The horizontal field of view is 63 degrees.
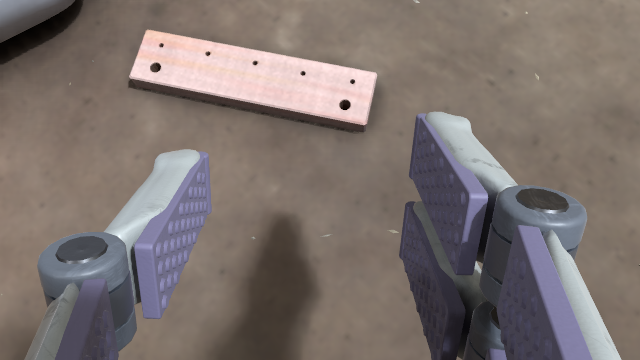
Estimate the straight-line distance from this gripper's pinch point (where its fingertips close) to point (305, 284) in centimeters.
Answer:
11.4

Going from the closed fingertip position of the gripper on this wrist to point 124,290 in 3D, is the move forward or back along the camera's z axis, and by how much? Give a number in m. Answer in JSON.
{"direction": "back", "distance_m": 0.034}

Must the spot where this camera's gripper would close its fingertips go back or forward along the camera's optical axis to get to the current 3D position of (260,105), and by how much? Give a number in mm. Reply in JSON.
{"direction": "forward", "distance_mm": 122}

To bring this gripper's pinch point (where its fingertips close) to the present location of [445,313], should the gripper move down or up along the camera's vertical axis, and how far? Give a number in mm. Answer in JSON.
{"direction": "down", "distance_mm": 19}

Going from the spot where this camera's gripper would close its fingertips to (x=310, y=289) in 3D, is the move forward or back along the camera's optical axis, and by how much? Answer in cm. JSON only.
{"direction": "forward", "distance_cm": 10.6}

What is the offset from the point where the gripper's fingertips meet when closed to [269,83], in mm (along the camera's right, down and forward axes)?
(-21, -55, 123)

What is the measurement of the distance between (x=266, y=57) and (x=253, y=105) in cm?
2.5

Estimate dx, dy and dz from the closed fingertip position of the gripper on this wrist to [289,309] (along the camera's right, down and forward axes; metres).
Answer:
(-0.011, 0.050, 0.104)

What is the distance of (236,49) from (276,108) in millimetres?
37

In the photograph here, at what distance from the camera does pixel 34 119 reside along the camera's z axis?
266 millimetres

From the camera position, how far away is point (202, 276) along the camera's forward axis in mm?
240

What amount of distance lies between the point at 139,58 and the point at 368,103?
0.12 metres

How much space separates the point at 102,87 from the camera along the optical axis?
26.9cm

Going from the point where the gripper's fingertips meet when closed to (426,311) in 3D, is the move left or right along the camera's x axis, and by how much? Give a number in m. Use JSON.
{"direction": "right", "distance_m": 0.028}

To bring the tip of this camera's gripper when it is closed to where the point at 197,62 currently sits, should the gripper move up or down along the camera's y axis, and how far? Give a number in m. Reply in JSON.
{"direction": "up", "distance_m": 0.067}

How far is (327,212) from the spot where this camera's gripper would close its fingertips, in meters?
0.12

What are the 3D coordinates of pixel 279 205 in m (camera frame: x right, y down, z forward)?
(-0.019, 0.012, 0.247)

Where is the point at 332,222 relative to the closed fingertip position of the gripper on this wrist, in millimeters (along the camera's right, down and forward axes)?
(9, 11, 114)

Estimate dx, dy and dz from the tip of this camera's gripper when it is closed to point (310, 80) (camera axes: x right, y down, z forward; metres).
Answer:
(-0.002, -0.057, 0.122)

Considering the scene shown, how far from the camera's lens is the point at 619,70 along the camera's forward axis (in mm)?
258
